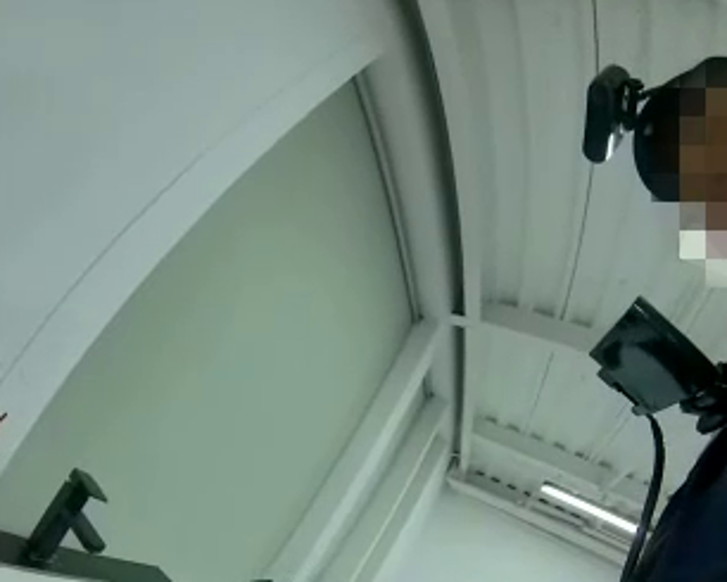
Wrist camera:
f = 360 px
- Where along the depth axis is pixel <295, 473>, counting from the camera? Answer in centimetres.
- 146.5 centimetres
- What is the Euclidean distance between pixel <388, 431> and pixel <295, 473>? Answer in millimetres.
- 706 millimetres
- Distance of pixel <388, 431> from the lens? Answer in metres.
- 2.005 metres
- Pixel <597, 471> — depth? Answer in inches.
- 120.3 inches
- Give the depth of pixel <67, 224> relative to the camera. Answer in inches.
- 19.2 inches
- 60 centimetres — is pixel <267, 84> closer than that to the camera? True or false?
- false
